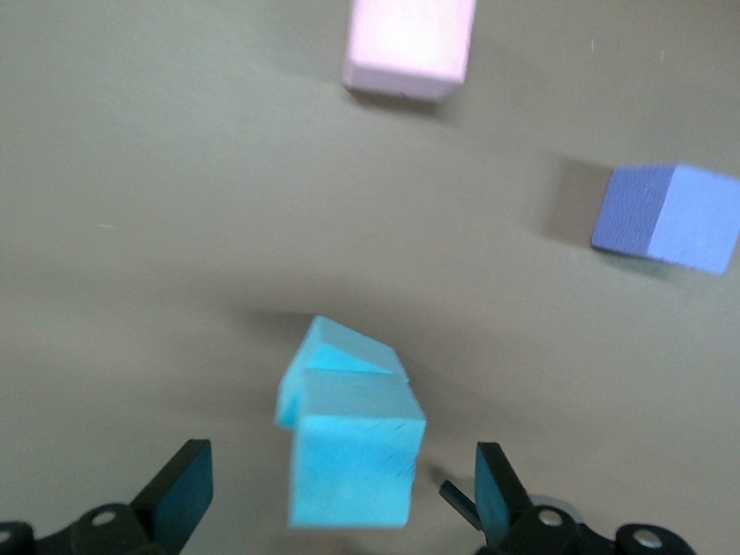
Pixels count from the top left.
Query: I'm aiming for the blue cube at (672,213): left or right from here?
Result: Hmm, right.
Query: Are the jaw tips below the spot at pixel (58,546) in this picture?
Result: Nope.
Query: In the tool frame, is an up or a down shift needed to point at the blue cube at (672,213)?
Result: It's up.
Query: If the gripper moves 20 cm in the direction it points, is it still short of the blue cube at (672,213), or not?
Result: nope
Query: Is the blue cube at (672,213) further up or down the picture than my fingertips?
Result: The blue cube at (672,213) is further up in the picture.
